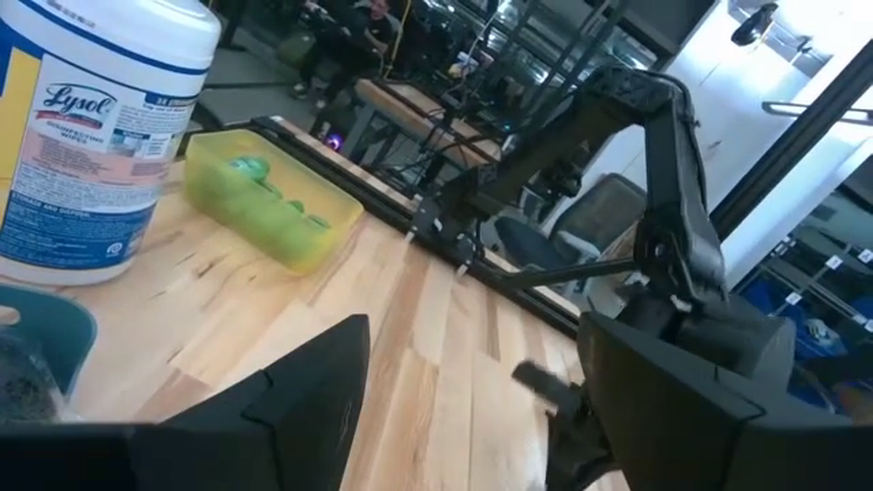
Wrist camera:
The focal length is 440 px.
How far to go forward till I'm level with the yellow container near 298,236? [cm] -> Estimated 36.2cm.
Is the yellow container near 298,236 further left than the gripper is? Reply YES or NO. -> YES
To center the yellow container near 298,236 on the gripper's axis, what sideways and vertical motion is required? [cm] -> Move the gripper 16.6cm left and 9.6cm down.
